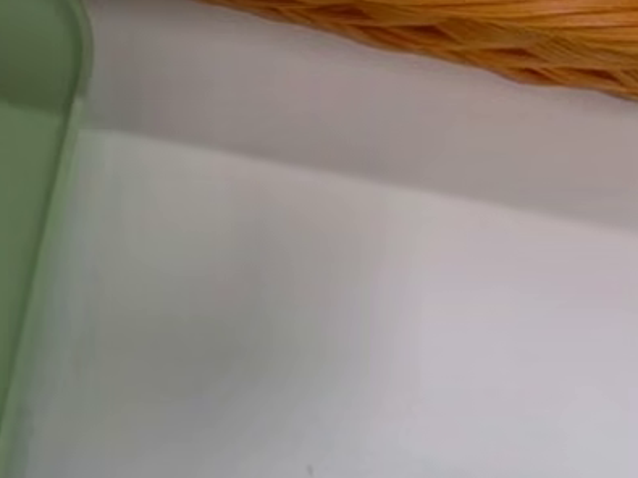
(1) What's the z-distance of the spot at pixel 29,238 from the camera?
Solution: roughly 28.9 cm
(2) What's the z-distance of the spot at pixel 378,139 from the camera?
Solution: roughly 31.2 cm
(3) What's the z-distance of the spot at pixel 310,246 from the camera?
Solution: roughly 29.9 cm
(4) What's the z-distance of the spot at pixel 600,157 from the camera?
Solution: roughly 31.9 cm
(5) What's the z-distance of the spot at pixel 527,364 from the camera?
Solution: roughly 29.7 cm
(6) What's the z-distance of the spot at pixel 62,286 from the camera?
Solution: roughly 28.7 cm
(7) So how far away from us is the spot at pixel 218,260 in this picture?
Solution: roughly 29.5 cm
